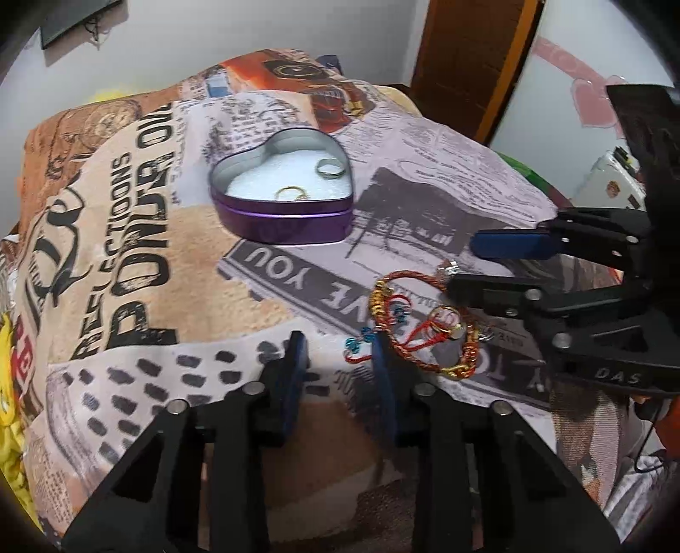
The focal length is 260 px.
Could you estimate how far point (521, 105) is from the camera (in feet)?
2.404

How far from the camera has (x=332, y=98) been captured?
0.290 m

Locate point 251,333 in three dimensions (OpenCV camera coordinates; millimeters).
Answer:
(-44, 30, 122)

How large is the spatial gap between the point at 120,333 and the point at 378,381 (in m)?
0.120

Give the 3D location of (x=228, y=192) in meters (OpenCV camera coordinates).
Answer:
(-0.076, -0.055, 0.159)

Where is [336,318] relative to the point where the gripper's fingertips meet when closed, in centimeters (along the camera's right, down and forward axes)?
(-0.2, -1.2, 0.4)

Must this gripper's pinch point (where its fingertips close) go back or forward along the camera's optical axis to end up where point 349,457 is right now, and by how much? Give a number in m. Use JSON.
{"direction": "back", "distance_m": 0.053}

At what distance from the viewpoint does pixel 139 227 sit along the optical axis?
133 millimetres

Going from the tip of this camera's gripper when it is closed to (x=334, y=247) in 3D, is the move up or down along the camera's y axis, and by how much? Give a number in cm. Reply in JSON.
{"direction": "up", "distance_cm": 5.1}

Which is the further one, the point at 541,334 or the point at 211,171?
the point at 211,171

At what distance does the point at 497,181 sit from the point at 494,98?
1.009m

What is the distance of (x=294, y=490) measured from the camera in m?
0.063

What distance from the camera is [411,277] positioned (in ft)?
0.483

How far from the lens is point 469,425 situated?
60mm

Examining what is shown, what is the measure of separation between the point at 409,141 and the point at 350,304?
192mm

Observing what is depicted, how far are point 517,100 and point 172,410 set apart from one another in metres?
1.309

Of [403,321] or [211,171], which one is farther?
[211,171]

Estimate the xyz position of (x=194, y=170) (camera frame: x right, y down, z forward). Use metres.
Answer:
(-0.115, -0.082, 0.171)

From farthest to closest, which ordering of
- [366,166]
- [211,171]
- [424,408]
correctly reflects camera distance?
[366,166], [211,171], [424,408]

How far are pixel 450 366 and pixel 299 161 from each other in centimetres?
16.7

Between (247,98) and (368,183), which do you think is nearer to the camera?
(368,183)

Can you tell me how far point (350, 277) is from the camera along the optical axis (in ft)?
0.492

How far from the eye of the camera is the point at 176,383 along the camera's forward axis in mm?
93

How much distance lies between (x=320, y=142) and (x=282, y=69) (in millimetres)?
475

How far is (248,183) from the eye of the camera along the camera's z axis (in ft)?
0.542

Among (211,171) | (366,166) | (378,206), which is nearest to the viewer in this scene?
(211,171)

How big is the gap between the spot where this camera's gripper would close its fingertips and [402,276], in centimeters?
5.2
